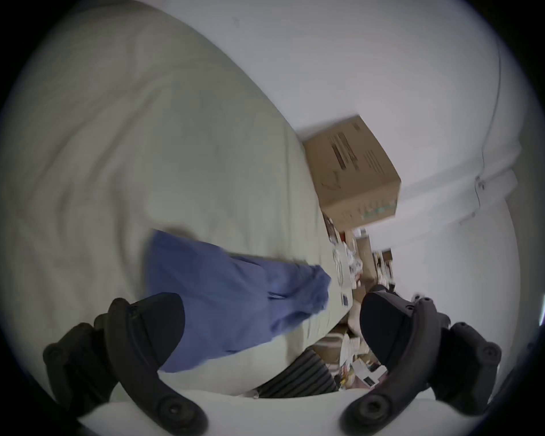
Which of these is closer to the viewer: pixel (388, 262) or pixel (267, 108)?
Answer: pixel (267, 108)
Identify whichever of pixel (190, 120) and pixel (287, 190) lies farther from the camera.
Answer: pixel (287, 190)
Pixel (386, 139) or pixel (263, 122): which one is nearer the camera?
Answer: pixel (263, 122)
